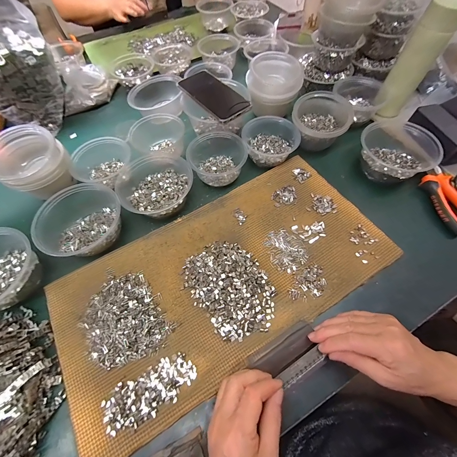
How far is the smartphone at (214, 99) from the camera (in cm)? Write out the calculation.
Edge pixels: (189, 76), (239, 115)
Physical size across the view ≈ 12.8 cm
Size in pixels = √((239 − 189)² + (115 − 76)²) = 63 px
Focal length ≈ 230 px
Depth = focal length × physical size ÷ size in pixels = 230 × 12.8 ÷ 63 = 46.7 cm
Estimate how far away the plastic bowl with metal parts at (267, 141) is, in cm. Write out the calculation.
Edge pixels: (241, 138), (301, 138)
Physical size across the view ≈ 12.5 cm
Size in pixels = 301 − 241 = 60 px
Depth = focal length × physical size ÷ size in pixels = 230 × 12.5 ÷ 60 = 47.9 cm
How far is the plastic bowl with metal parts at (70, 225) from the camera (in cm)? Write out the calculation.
Edge pixels: (31, 225), (121, 225)
Physical size across the view ≈ 15.4 cm
Size in pixels = 121 − 31 = 90 px
Depth = focal length × physical size ÷ size in pixels = 230 × 15.4 ÷ 90 = 39.4 cm
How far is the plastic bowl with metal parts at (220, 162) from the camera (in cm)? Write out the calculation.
Edge pixels: (185, 158), (247, 158)
Physical size across the view ≈ 12.3 cm
Size in pixels = 247 − 185 = 62 px
Depth = focal length × physical size ÷ size in pixels = 230 × 12.3 ÷ 62 = 45.6 cm
